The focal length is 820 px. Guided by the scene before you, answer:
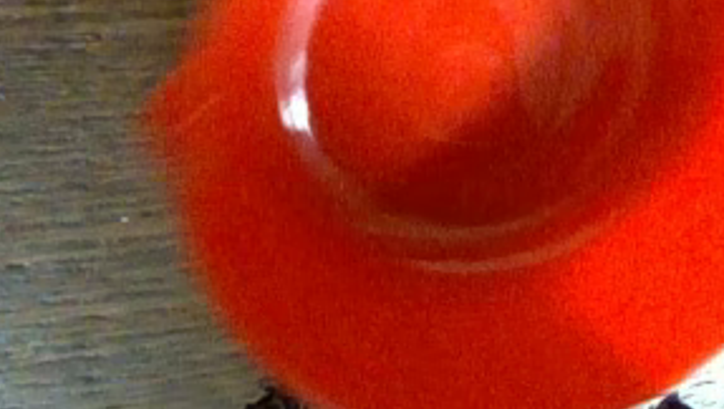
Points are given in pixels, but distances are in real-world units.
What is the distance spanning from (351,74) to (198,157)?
0.71 inches

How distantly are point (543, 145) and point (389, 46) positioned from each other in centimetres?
2.1

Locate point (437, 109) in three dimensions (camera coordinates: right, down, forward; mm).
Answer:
(8, -10, 88)

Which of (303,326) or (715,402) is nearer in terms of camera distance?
(303,326)

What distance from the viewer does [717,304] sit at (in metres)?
0.09

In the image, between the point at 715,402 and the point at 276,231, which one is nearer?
the point at 276,231

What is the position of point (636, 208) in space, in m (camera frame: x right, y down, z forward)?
(0.032, 0.001, 0.093)

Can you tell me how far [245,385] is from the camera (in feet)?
0.34

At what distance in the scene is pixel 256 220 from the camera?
0.292ft

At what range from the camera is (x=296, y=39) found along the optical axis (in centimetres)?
8.4

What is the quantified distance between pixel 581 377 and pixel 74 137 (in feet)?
0.20

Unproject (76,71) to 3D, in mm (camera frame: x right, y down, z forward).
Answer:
(-29, -14, 90)

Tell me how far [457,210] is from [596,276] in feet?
0.06

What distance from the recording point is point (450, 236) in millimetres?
94

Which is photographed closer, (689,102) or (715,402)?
(689,102)

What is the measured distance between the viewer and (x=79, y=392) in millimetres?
102

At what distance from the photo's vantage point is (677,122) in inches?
3.54

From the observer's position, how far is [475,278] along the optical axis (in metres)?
0.10

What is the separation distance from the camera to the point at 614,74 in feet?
0.29

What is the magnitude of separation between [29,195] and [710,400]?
0.311ft

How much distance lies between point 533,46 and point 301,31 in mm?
25
